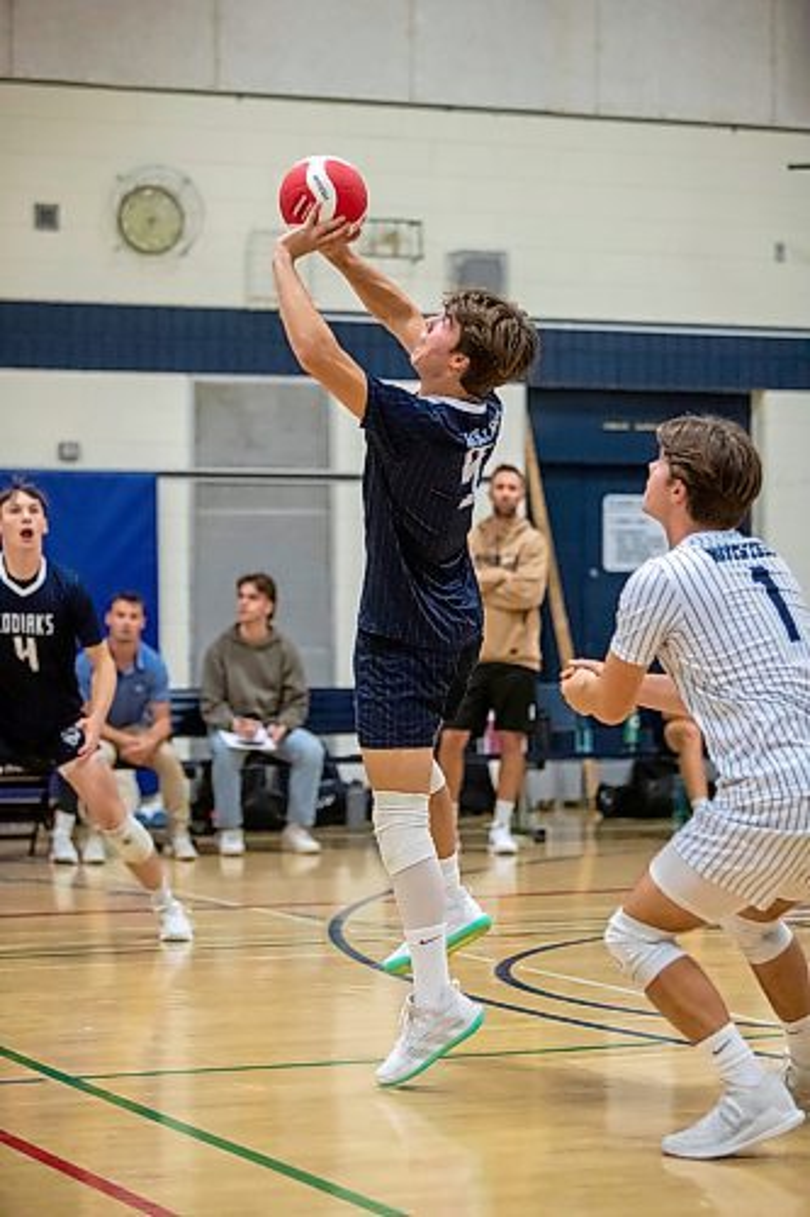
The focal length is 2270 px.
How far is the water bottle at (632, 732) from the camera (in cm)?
1537.5
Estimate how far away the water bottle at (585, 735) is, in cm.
1495.3
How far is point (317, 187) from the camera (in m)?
5.938
